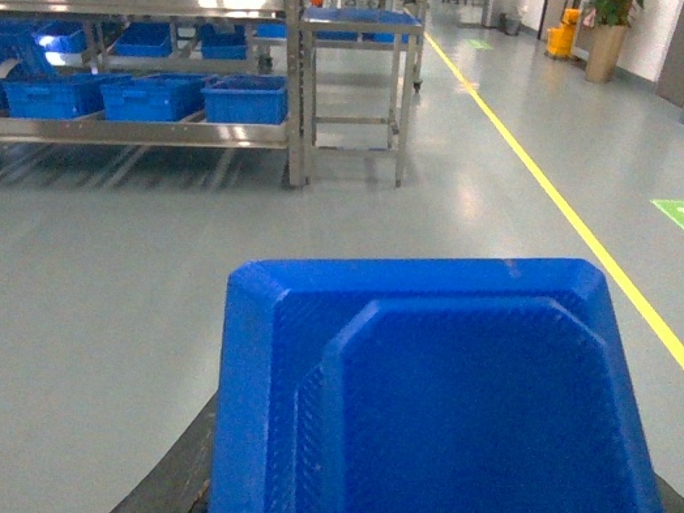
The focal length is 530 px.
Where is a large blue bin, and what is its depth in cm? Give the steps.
Location: (440, 406)
Endpoints: (218, 406), (636, 406)
Apparent span = 636 - 218 = 418 px
Actual span ≈ 5.0 cm
Distance = focal length · actual span / apparent span = 530 · 5.0 / 418 = 6.3 cm
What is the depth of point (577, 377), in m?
0.062
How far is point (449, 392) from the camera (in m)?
0.061
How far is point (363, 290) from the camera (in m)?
0.063
